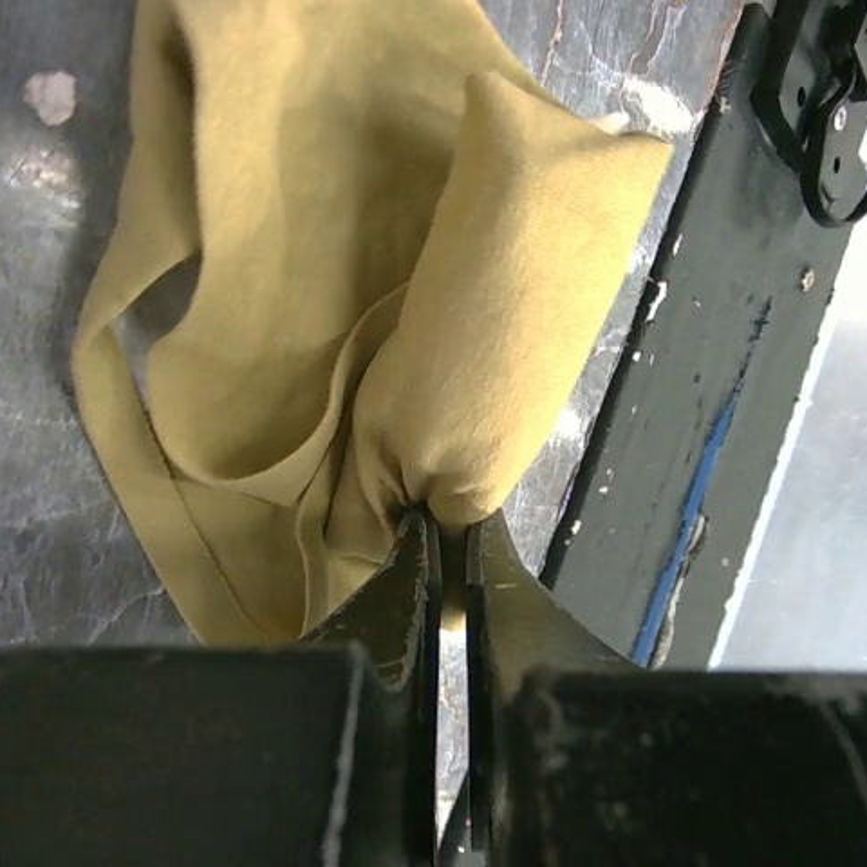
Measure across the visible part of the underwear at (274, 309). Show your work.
True span ≈ 7.8 cm
Opposite edges: (97, 276), (581, 367)
Span in pixels = √((581 - 97)² + (367 - 276)²) = 492 px
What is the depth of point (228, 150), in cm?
11.0
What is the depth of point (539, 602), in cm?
9.5
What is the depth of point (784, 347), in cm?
26.9
